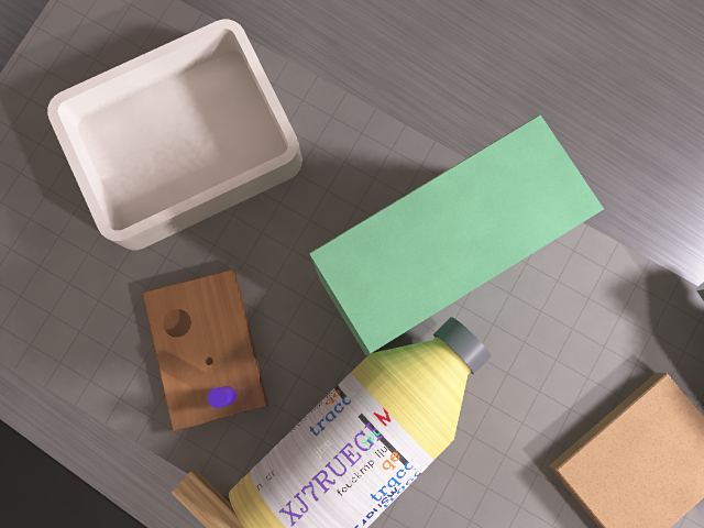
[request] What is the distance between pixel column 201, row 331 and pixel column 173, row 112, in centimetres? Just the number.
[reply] 13.4
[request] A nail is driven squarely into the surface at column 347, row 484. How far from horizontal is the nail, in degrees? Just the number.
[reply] 80
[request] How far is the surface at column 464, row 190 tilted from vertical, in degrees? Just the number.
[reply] 90
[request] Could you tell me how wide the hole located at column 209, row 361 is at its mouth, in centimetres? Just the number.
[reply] 0.5
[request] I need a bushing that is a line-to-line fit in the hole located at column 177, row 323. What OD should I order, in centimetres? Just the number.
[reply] 1.6
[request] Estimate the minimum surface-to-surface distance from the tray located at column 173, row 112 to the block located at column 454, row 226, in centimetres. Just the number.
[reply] 6.1
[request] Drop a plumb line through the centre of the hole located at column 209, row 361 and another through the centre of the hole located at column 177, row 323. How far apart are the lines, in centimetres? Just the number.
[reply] 2.9
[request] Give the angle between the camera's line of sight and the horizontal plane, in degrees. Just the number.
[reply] 82
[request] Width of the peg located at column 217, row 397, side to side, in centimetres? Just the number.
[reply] 1.1
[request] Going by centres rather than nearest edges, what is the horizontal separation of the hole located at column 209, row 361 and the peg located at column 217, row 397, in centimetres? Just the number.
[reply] 2.2
